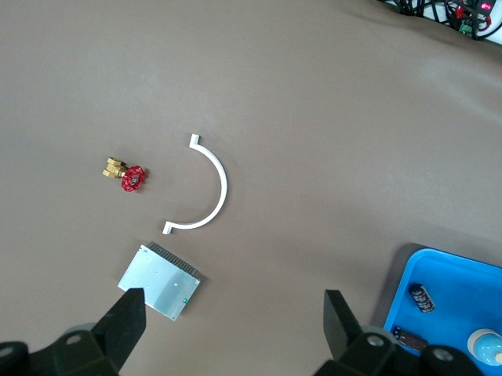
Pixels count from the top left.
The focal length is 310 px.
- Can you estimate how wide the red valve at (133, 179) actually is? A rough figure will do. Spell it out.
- thirty-seven millimetres
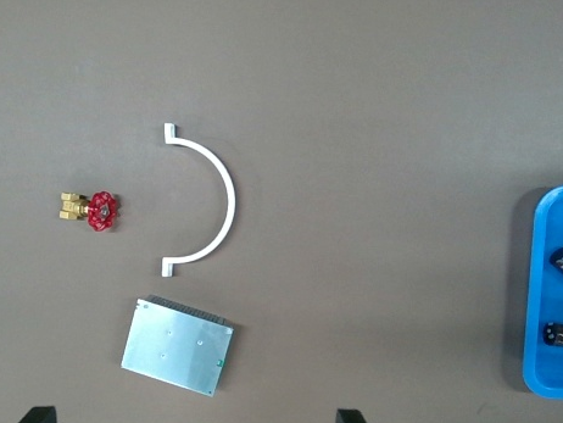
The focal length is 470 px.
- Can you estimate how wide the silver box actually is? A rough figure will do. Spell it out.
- one hundred thirty millimetres
